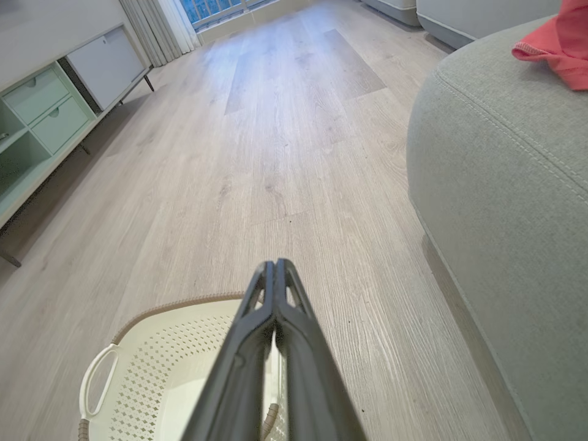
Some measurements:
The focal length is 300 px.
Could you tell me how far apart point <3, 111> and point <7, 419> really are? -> 119.8 cm.
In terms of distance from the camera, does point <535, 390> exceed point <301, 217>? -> No.
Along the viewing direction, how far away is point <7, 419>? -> 63.2 cm.
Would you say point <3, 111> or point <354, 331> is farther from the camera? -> Point <3, 111>.
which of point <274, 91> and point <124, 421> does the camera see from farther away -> Point <274, 91>.
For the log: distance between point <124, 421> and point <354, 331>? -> 41.3 cm.
